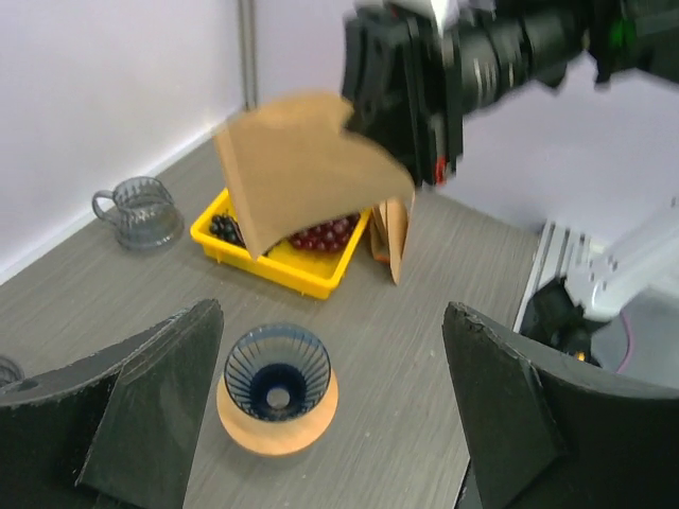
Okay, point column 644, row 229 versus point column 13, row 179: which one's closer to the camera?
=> point column 644, row 229
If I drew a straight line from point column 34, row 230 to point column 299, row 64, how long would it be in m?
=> 0.592
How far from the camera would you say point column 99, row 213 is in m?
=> 0.673
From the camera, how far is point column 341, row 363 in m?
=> 0.599
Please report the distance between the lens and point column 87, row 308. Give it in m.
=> 0.609
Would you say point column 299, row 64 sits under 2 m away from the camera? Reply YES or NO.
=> YES
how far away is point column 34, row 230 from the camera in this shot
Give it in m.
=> 0.665
